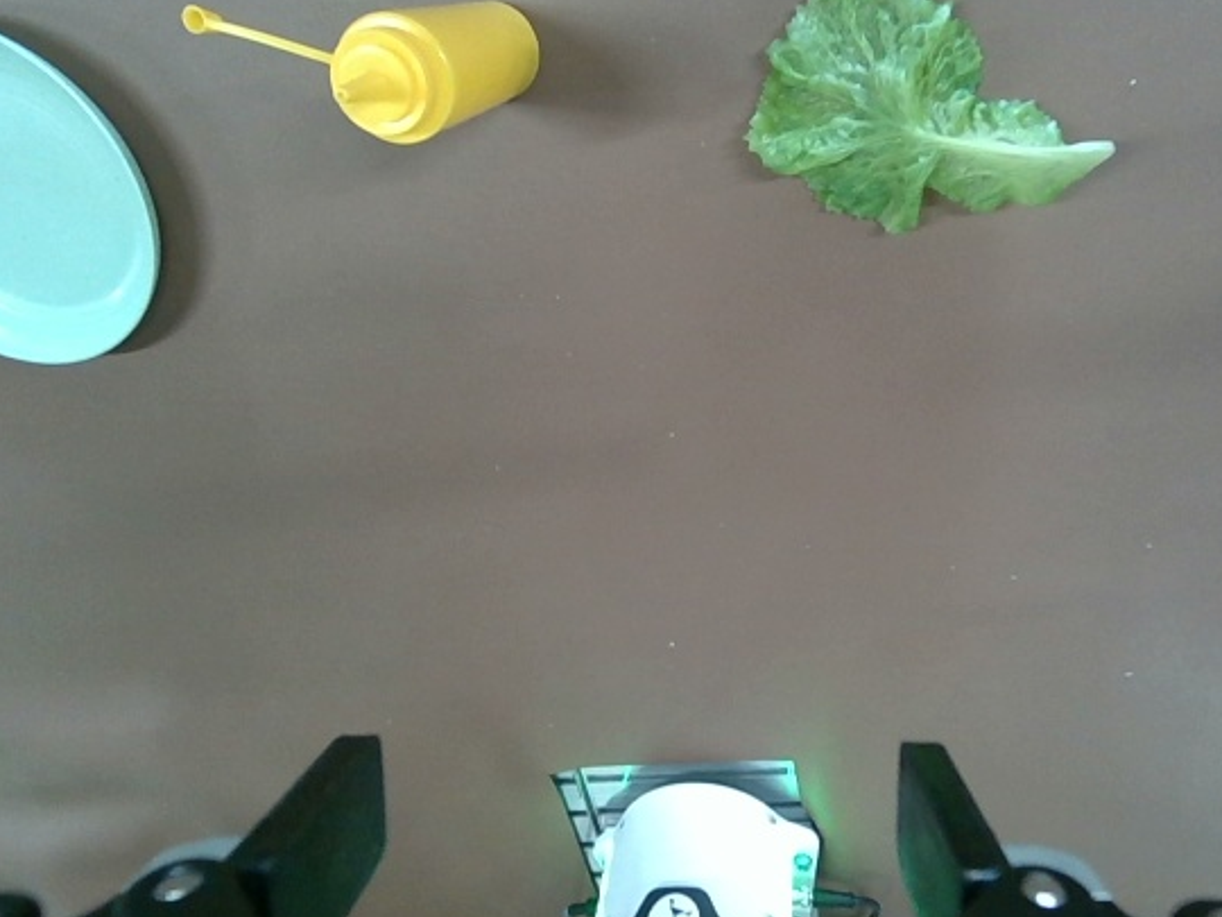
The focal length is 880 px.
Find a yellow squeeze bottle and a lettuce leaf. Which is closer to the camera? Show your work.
Yellow squeeze bottle: pixel (412, 71), depth ≈ 32.5 cm
Lettuce leaf: pixel (870, 112), depth ≈ 43.5 cm
Compare the depths: 32.5 < 43.5
Closer to the camera: yellow squeeze bottle
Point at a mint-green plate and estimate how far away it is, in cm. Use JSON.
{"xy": [64, 207], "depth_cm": 51.7}
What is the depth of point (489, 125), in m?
0.475
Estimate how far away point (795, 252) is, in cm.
49.2
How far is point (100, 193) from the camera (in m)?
0.510
